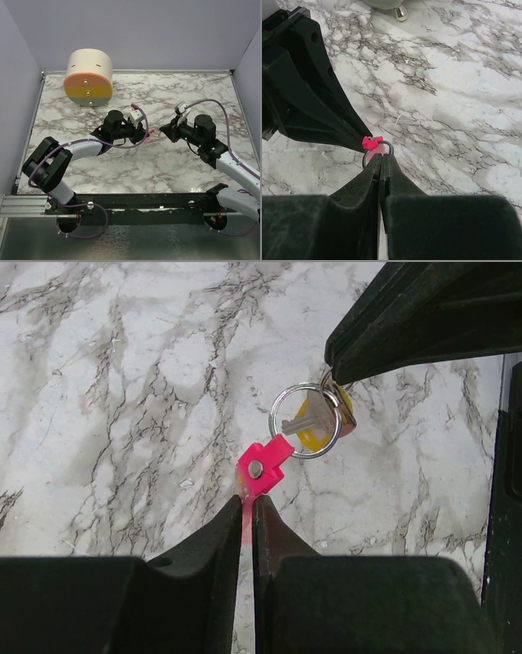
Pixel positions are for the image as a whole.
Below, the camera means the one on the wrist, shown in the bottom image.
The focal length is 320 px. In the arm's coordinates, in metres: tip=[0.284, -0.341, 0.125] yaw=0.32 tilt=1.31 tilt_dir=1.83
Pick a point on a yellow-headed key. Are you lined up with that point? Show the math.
Yellow-headed key: at (312, 435)
Going straight down, the gripper lands at: (248, 502)
Gap right in the image ≈ 0.024 m
Gap up in the image ≈ 0.024 m
Image right, in the arm's axes = (cos(yaw), sin(yaw)) = (cos(0.32), sin(0.32)) = (0.949, 0.315)
Image up, in the arm's axes = (-sin(yaw), cos(yaw)) = (-0.315, 0.949)
Move = gap right × image right + gap up × image up = 0.024 × (0.949, 0.315) + 0.024 × (-0.315, 0.949) = (0.015, 0.030) m
New position = tip + move = (0.284, -0.341) + (0.015, 0.030) = (0.299, -0.311) m
Length of the move = √(0.015² + 0.030²) = 0.034 m
Lined up (within 0.02 m)? 0.034 ≥ 0.02, so no
